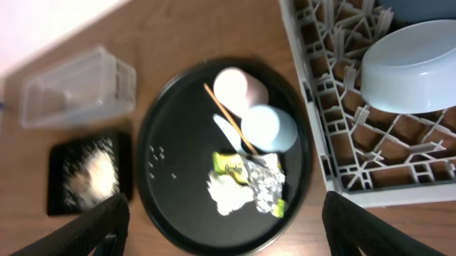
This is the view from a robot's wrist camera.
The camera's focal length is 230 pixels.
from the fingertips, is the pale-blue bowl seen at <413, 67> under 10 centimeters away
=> no
